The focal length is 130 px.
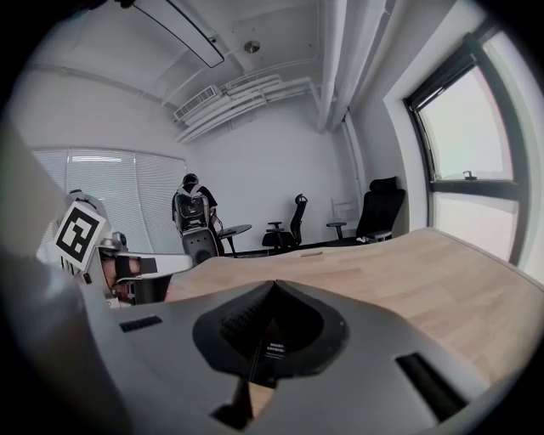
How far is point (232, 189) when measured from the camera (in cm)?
241.9

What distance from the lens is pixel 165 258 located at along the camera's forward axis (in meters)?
0.145

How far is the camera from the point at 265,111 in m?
2.067

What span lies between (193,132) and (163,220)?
5.827 ft

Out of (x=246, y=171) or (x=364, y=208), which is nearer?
(x=364, y=208)

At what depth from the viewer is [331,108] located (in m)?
1.406

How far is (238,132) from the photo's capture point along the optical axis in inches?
88.25

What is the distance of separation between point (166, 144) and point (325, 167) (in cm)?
301.3

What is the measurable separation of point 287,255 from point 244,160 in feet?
7.174

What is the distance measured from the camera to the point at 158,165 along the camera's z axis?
1755 millimetres

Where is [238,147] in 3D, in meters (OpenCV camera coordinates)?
(-0.698, -1.394, 2.282)

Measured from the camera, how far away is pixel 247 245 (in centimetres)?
250.7

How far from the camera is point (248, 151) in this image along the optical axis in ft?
7.403

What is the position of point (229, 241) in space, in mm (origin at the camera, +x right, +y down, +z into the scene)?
(-699, 364, 1957)

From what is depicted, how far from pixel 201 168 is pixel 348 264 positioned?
10.056ft

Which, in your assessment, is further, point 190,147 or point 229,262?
point 190,147

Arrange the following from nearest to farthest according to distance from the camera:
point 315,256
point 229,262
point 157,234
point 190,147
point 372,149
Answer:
point 315,256 → point 229,262 → point 372,149 → point 157,234 → point 190,147

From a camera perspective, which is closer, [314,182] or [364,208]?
[364,208]

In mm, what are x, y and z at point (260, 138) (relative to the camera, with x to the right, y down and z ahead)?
(-256, -1493, 2176)

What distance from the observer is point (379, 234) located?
30.64 inches

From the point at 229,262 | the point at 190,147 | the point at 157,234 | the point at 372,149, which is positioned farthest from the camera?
the point at 190,147

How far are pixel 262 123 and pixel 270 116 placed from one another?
20.8 centimetres

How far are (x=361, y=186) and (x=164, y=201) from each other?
313.4cm
